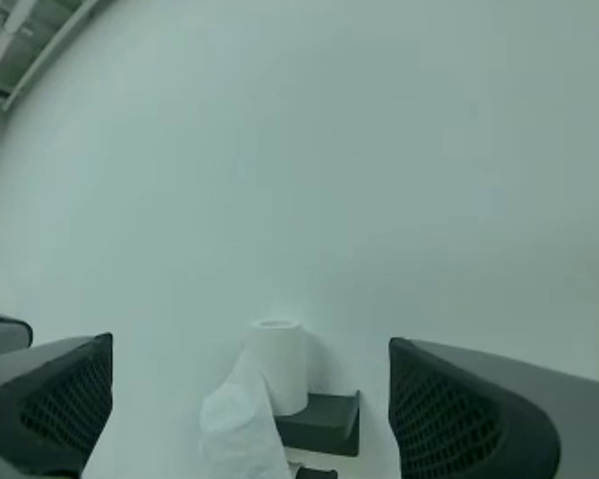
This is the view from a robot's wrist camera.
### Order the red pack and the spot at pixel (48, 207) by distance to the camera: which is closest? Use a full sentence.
I'd need a view that shows the red pack, and this one doesn't.

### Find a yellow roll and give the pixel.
I can't find the yellow roll in this picture.

### distance from the spot at pixel (307, 429) to the spot at pixel (180, 311) (centimeters)? Use a full sentence.
Going straight from the spot at pixel (307, 429) to the spot at pixel (180, 311) covers 28.3 centimeters.

### quick q: the spot at pixel (478, 283) under 43 centimeters from the cam?
yes

